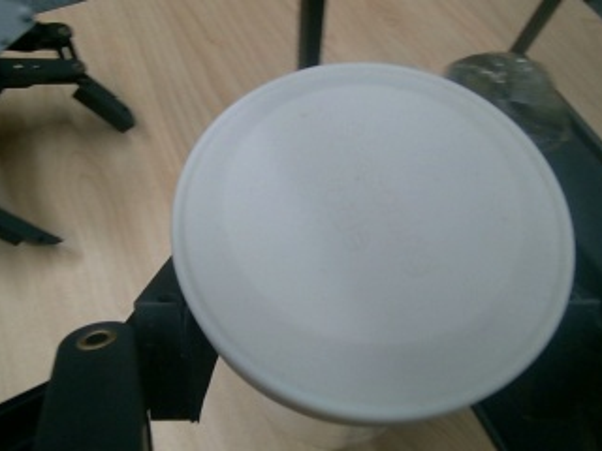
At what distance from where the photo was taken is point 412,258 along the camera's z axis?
0.073 m

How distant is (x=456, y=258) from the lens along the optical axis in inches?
2.88

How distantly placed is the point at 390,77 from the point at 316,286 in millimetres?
50

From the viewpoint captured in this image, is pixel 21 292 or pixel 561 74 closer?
pixel 21 292

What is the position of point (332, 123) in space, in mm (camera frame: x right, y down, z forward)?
(6, -21, 85)

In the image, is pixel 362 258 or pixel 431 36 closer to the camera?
pixel 362 258

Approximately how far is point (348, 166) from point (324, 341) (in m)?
0.034

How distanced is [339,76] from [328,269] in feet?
0.146

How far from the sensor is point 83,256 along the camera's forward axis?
0.269 meters

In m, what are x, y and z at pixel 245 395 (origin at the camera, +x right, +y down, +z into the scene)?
(-0.033, 0.102, 0.245)

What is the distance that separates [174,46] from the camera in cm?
35.5

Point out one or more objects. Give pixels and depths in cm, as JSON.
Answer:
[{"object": "white lidded container", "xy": [375, 233], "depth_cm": 7.5}]

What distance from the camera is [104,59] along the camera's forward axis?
343mm

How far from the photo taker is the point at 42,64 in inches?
10.46

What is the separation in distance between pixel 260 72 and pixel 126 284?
0.206 m

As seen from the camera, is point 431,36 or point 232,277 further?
point 431,36

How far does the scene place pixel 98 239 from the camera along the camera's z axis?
0.274m

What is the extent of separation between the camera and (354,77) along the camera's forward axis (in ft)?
0.294
